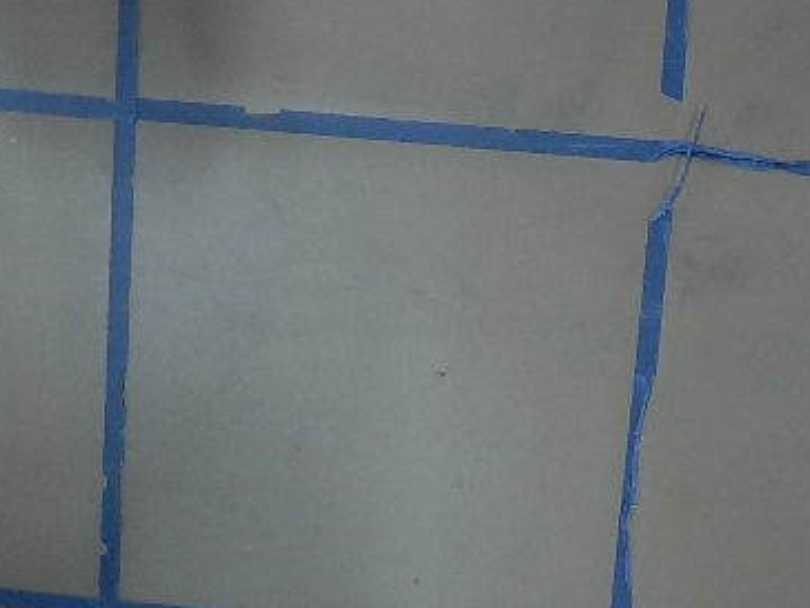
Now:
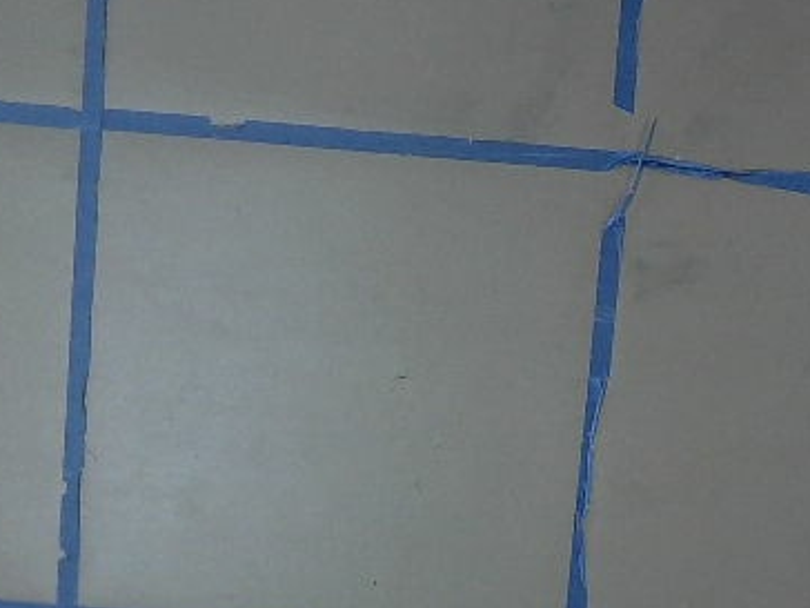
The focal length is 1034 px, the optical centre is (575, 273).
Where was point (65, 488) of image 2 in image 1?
[105, 483]
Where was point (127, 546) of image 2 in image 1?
[168, 542]
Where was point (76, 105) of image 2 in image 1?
[110, 96]
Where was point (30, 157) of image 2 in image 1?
[64, 148]
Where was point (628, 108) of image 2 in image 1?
[677, 95]
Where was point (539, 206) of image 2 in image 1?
[583, 198]
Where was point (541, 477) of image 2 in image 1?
[585, 477]
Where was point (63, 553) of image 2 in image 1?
[104, 547]
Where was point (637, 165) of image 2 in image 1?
[685, 156]
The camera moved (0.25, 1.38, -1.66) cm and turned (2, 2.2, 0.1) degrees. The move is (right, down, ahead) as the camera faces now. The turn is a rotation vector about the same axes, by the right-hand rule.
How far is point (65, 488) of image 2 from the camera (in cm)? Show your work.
In image 1: (105, 483)
Lens distortion: small
With the camera's turn undone = (105, 483) rotated by (-2, -2.2, -0.1) degrees = (53, 526)
Parallax in y = 526 − 488 = 38 px
Pixels from centre = 526 − 273 = 253 px
Depth = (focal length × move down − pixels from centre × move ahead) ÷ parallax = (1034 × 1.38 − 253 × (-1.66)) ÷ 38 = (1426.92 − (-419.98)) ÷ 38 = 1846.9 ÷ 38 = 48.6 cm
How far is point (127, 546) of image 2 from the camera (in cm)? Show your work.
In image 1: (168, 542)
Lens distortion: small
With the camera's turn undone = (168, 542) rotated by (-2, -2.2, -0.1) degrees = (118, 586)
Parallax in y = 586 − 546 = 40 px
Pixels from centre = 586 − 273 = 313 px
Depth = (focal length × move down − pixels from centre × move ahead) ÷ parallax = (1034 × 1.38 − 313 × (-1.66)) ÷ 40 = (1426.92 − (-519.58)) ÷ 40 = 1946.5 ÷ 40 = 48.7 cm
